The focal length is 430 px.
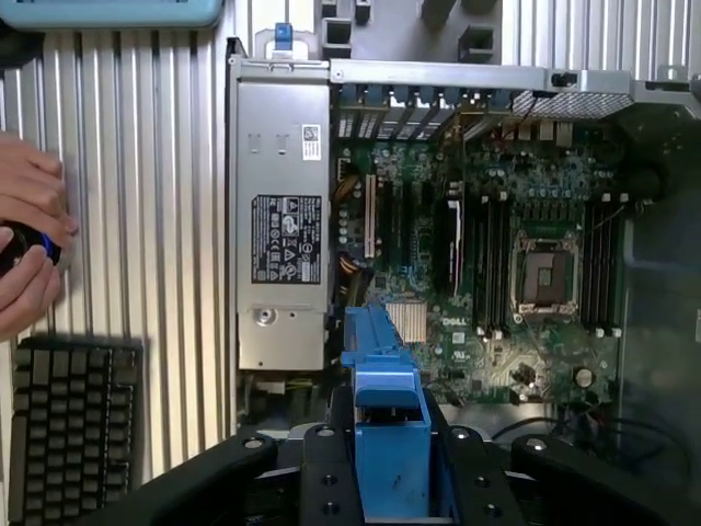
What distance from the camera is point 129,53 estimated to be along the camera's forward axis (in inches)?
18.16

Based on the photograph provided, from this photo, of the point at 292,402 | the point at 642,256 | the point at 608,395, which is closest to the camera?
the point at 292,402

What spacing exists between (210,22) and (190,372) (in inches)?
14.79

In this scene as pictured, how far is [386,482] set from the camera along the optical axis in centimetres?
11.2

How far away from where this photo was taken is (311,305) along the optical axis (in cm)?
31.9

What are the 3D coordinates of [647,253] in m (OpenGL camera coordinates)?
(0.314, 0.015, -0.450)

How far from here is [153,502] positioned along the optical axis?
7.8 cm

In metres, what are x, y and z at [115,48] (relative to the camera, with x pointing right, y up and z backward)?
(-0.255, 0.239, -0.464)

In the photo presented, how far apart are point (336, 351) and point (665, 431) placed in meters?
0.332

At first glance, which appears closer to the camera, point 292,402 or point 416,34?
point 292,402

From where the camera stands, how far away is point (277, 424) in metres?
0.356

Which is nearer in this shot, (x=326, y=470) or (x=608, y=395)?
(x=326, y=470)

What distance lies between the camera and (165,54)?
46.2 centimetres

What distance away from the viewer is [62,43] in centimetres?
46.0

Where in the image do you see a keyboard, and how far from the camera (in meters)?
(72, 427), 0.448 meters

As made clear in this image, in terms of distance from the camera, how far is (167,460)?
495 millimetres

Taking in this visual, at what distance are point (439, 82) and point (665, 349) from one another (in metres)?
0.345

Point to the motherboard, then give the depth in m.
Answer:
[494,264], 0.467 m

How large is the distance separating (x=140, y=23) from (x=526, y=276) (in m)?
0.482
